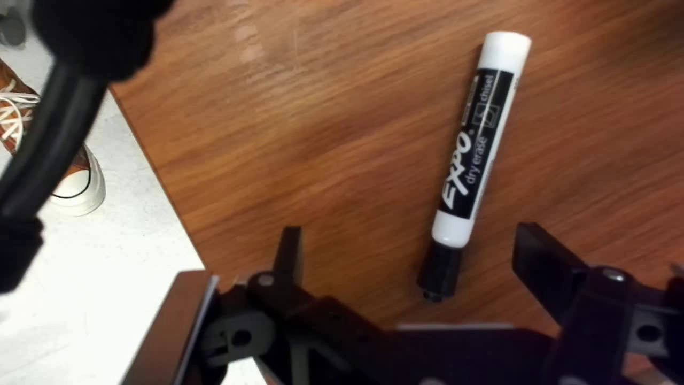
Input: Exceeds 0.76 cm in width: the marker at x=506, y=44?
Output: yes
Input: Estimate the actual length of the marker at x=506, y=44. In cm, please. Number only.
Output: 12.6
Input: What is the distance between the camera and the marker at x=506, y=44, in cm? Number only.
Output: 16.4
